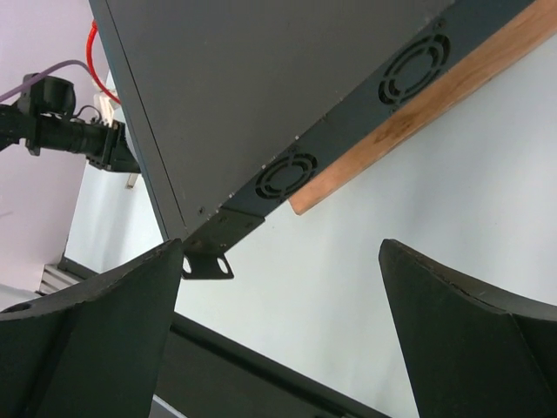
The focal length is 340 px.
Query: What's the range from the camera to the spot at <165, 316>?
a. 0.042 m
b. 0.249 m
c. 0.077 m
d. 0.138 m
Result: d.
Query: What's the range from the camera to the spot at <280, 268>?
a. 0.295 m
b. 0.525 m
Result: b.
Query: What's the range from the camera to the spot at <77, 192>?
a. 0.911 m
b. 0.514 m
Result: a.
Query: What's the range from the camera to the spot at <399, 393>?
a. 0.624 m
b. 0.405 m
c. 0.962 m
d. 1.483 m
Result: b.
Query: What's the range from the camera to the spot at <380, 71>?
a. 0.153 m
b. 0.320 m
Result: a.
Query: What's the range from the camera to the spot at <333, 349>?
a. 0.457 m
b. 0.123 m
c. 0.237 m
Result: a.
